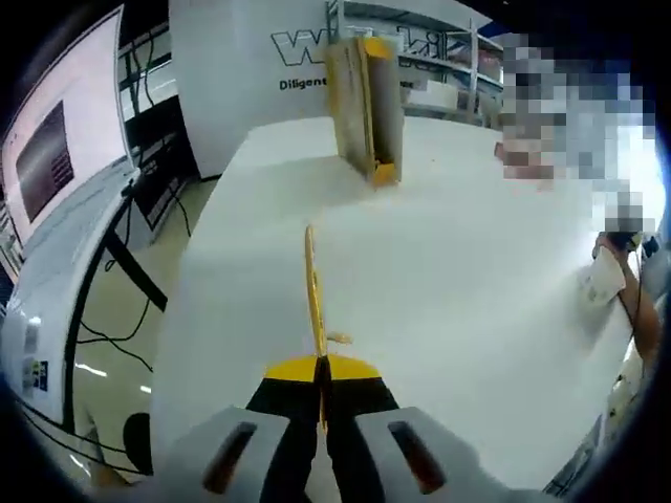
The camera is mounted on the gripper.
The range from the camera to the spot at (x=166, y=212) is 1.583 m.
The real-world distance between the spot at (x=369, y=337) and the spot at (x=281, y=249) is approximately 0.153 m.
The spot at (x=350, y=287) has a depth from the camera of 0.228 m.
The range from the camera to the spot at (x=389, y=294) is 0.218 m.
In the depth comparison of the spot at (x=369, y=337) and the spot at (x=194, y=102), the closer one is the spot at (x=369, y=337).
